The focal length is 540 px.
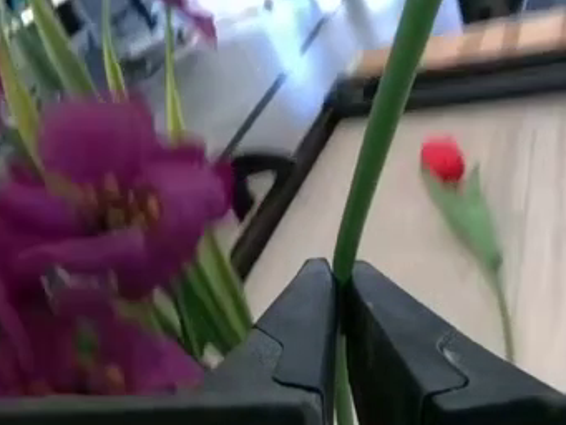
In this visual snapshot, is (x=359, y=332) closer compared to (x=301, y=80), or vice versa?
(x=359, y=332)

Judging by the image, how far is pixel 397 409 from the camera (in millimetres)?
69

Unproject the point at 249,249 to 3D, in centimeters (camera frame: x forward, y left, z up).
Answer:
(49.3, 3.0, -3.4)

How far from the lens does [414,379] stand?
6.2 cm

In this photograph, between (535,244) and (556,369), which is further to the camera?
(535,244)

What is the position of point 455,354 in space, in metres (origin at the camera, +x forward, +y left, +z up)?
(0.068, -0.022, -0.018)

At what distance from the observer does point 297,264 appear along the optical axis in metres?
0.465

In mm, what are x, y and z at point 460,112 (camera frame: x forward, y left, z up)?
(537, -179, 101)

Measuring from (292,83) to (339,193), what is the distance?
2445 millimetres

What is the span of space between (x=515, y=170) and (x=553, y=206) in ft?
0.184

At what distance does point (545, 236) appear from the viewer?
37.9 cm

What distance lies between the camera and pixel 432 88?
56.6 centimetres

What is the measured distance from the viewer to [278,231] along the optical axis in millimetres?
511

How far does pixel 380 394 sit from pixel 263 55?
344.5 centimetres

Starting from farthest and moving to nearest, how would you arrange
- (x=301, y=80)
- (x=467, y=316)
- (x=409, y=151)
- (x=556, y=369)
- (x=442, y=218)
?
1. (x=301, y=80)
2. (x=409, y=151)
3. (x=442, y=218)
4. (x=467, y=316)
5. (x=556, y=369)

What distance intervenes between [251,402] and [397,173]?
0.483m

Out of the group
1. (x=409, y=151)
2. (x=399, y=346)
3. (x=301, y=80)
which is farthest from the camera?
(x=301, y=80)

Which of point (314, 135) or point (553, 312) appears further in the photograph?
point (314, 135)

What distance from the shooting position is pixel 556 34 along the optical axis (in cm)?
56.1

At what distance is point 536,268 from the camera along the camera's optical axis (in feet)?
1.191

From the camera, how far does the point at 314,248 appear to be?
0.473m

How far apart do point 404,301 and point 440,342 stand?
0.052ft

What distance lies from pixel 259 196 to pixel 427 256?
0.212 meters
